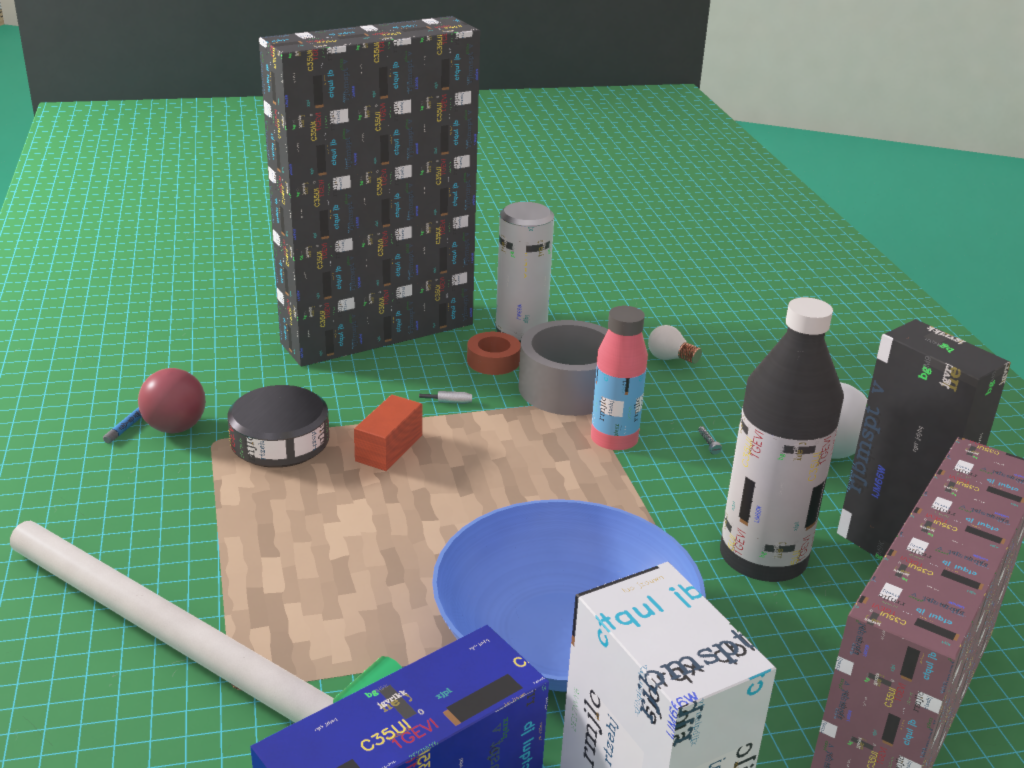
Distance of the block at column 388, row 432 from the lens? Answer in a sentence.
In camera coordinates, the block at column 388, row 432 has a depth of 998 mm.
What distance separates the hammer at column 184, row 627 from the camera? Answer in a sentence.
Relative to the camera, the hammer at column 184, row 627 sits at a depth of 806 mm.
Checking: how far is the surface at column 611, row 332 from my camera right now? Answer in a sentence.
Relative to the camera, the surface at column 611, row 332 sits at a depth of 1007 mm.
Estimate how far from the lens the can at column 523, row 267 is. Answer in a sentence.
In camera coordinates, the can at column 523, row 267 has a depth of 1163 mm.
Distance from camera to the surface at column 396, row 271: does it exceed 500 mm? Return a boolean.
True
